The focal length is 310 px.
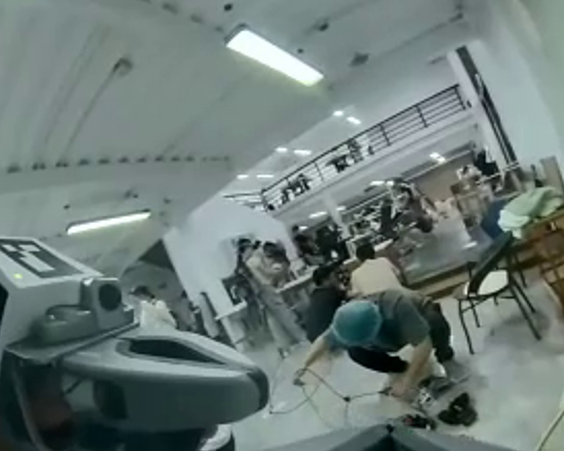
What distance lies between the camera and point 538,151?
2462 millimetres

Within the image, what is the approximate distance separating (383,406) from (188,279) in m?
4.786

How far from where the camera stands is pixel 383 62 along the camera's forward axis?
352.4 cm

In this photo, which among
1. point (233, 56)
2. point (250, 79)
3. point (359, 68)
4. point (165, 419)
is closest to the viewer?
point (165, 419)

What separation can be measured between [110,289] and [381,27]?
3.561 m

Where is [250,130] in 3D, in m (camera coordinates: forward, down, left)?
(4.329, -1.254, 0.449)

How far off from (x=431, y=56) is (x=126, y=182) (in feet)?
13.141

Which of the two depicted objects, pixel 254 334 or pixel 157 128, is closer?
pixel 157 128

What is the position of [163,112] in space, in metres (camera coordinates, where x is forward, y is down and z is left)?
(3.162, -1.099, 1.183)

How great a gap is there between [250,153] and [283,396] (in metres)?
3.416

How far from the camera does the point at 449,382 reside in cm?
144.5

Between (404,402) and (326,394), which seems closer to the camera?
(404,402)

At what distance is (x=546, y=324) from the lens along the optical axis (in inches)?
54.60

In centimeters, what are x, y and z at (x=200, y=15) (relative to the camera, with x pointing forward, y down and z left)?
(216.0, -147.5, 65.2)

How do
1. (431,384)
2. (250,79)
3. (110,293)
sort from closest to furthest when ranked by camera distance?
(110,293)
(431,384)
(250,79)

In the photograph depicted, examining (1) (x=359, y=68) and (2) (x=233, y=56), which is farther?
(1) (x=359, y=68)

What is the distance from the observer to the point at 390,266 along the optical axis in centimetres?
273.2

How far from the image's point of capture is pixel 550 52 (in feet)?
5.468

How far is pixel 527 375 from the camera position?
109.9 centimetres

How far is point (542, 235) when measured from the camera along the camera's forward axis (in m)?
1.726

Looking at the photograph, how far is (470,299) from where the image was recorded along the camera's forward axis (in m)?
1.578

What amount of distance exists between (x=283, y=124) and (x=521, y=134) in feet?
10.222

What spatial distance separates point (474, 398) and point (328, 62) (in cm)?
343.8
